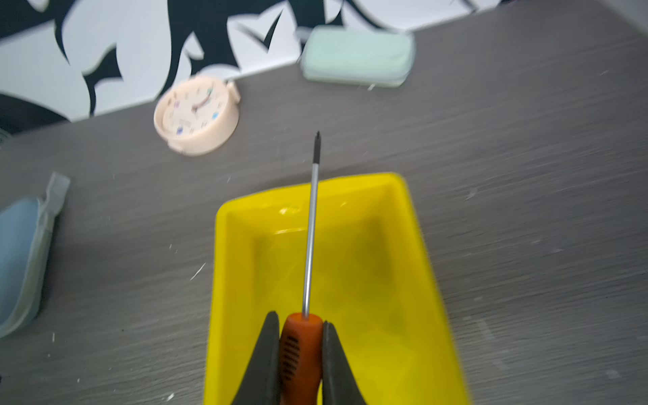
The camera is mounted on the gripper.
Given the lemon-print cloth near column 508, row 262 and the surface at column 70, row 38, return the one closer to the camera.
This image doesn't seem to have a lemon-print cloth in it.
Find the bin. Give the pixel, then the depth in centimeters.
column 368, row 280, 23.7 cm
